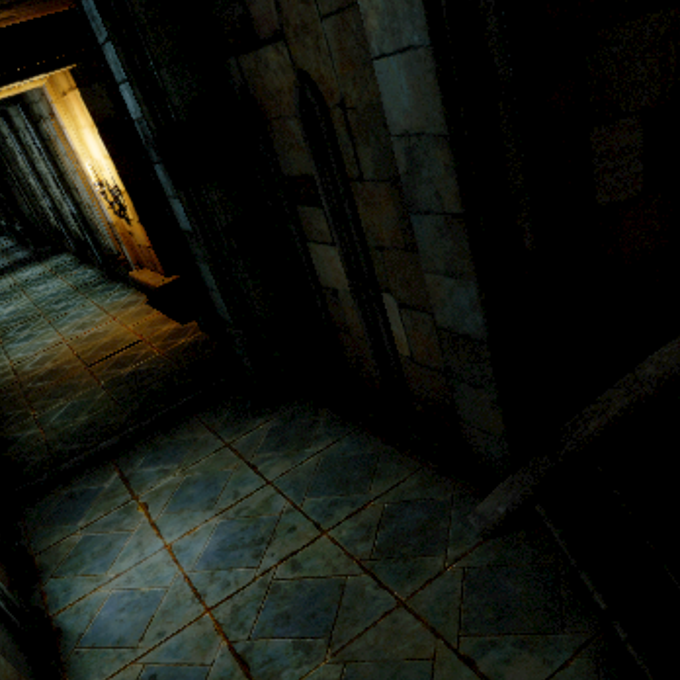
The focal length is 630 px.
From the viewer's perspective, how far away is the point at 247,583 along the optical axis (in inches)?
160

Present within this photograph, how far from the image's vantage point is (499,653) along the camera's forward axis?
299 cm

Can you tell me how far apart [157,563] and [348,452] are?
5.66 feet

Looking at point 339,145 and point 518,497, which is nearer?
point 518,497

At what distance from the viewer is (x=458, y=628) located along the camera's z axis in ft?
10.5

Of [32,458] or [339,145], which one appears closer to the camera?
[339,145]

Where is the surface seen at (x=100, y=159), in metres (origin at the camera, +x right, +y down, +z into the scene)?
(-3.48, -2.54, 9.94)

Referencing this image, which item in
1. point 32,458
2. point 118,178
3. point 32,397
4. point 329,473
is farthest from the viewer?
point 118,178

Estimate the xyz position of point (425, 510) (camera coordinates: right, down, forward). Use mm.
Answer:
(596, 1197, 4170)

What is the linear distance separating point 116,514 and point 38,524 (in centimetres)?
85

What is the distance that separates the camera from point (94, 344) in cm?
1022

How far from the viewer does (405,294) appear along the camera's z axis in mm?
4432

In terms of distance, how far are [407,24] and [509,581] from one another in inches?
113

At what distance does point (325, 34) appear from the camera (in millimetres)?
3938

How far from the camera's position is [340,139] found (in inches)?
169

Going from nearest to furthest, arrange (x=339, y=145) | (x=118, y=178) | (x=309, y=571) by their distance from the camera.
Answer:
(x=309, y=571)
(x=339, y=145)
(x=118, y=178)

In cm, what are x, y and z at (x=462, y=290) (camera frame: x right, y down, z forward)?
(68, -25, 351)

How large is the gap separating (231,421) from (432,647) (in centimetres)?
361

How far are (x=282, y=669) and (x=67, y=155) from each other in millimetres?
10764

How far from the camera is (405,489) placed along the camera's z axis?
4.45m

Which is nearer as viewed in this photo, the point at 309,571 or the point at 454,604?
the point at 454,604

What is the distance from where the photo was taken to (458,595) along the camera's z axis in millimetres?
3418

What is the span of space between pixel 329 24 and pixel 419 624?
11.2 ft
